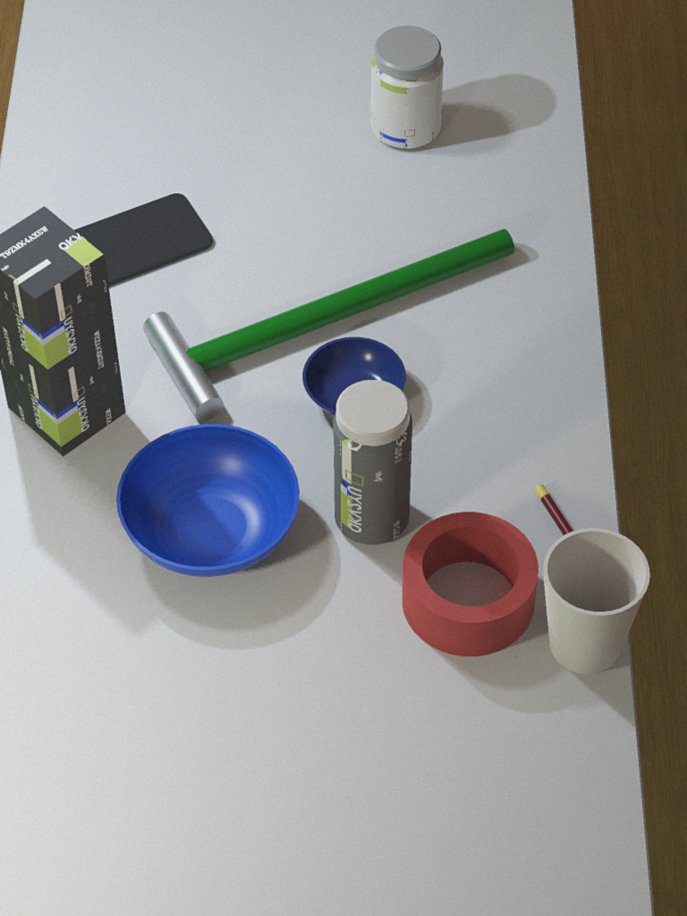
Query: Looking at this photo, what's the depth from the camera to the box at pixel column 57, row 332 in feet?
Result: 5.5
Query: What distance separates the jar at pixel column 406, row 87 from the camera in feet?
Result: 6.4
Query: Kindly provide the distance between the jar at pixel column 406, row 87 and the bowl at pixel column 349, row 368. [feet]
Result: 0.9
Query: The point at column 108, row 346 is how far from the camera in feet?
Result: 5.7
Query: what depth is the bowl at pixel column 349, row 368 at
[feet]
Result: 6.0
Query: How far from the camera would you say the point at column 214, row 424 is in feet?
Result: 5.7
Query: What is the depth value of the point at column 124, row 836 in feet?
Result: 5.1
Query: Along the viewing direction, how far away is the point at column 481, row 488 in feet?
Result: 5.8
